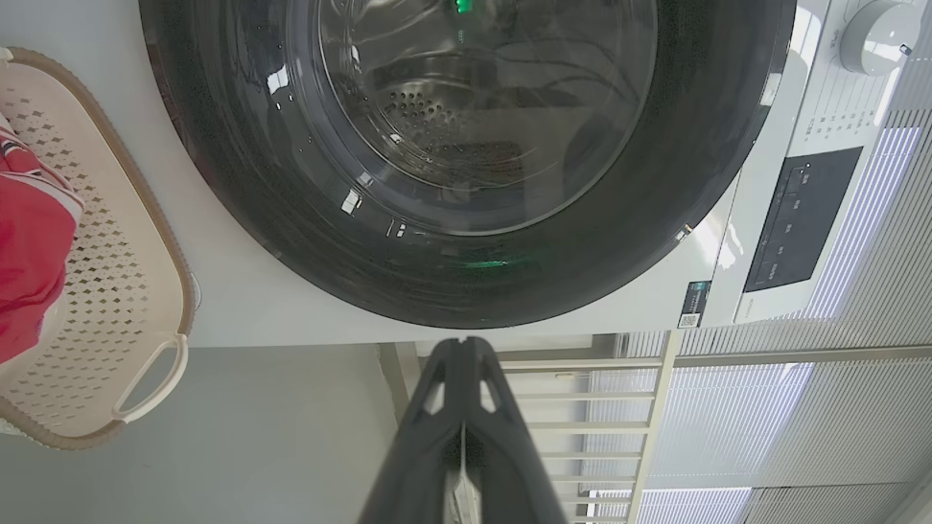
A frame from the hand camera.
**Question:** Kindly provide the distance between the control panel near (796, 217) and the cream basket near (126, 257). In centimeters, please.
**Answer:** I get 71.6 cm.

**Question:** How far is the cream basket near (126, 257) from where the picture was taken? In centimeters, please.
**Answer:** Approximately 50.3 cm.

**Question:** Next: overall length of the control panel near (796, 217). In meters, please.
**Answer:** Maybe 0.152 m.

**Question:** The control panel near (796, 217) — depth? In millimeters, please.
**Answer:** 475 mm from the camera.

